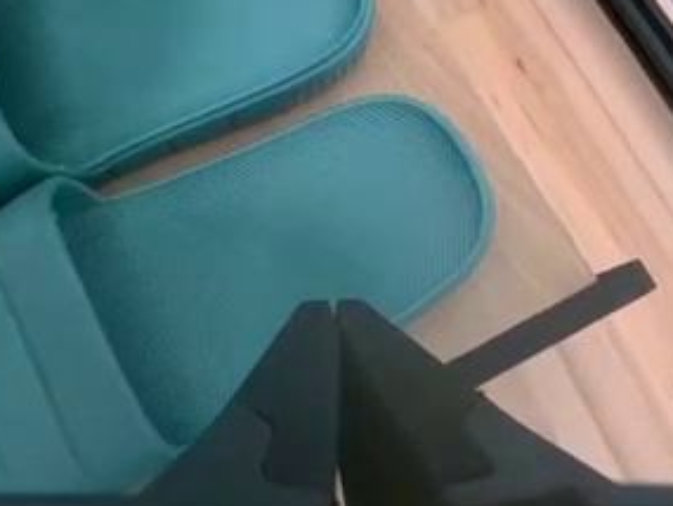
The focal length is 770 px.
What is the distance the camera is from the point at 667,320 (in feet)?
1.453

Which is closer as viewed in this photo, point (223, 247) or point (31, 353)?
point (31, 353)

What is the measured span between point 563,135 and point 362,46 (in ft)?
0.696

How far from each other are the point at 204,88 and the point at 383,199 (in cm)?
8.0

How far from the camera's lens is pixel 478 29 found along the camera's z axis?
47.9 cm

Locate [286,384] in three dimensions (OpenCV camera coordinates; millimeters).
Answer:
(-5, 13, 78)

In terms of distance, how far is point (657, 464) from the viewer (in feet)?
1.398

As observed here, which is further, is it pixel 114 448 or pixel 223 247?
pixel 223 247

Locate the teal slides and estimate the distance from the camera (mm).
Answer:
(60, 46), 283 mm

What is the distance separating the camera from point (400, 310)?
0.262m

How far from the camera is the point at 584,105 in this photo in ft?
1.539

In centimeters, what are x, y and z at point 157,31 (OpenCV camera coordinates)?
(-7.0, -8.6, 28.6)

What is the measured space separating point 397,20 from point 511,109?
0.173 m

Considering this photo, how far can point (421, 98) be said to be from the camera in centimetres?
30.4

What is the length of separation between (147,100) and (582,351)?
0.927ft

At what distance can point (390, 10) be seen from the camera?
31.4 cm

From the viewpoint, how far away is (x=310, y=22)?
11.26 inches
